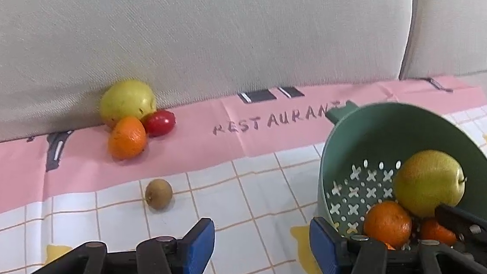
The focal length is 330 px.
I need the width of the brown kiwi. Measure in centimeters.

2.7 centimetres.

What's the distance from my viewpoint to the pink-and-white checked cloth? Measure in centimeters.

31.6 centimetres.

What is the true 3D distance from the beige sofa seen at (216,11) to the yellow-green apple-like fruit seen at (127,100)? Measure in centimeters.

14.8 centimetres.

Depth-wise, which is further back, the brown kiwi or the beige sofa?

The beige sofa.

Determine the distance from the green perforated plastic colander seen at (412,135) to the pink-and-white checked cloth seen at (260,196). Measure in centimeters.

17.5 centimetres.

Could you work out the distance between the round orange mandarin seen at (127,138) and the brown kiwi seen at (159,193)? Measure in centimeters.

7.1 centimetres.

